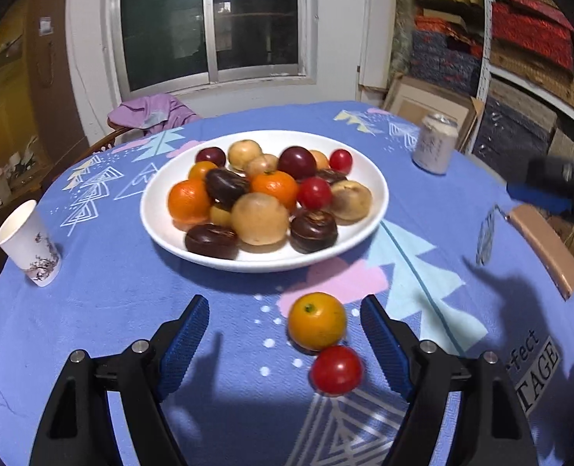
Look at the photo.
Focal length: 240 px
closest between the round table @ <113, 292> and the red fruit @ <337, 369> - the red fruit
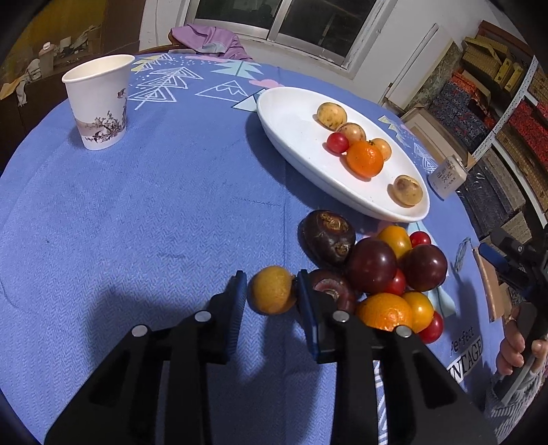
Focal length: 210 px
closest between the blue tablecloth @ <154, 212> and the white oval plate @ <295, 127> - the blue tablecloth
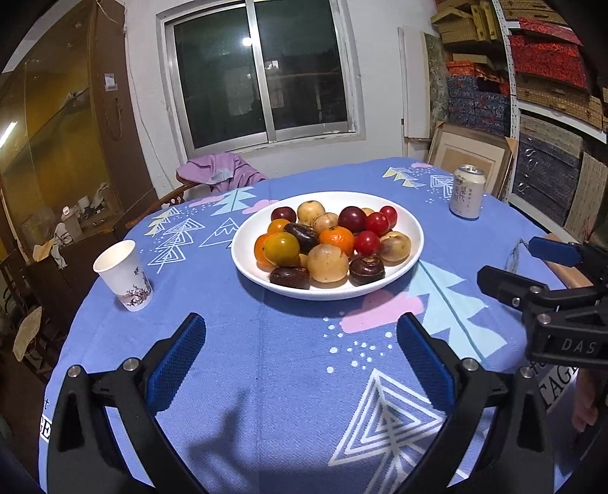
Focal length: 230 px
closest between the drink can @ <467, 192> and the purple garment @ <220, 173> - the drink can
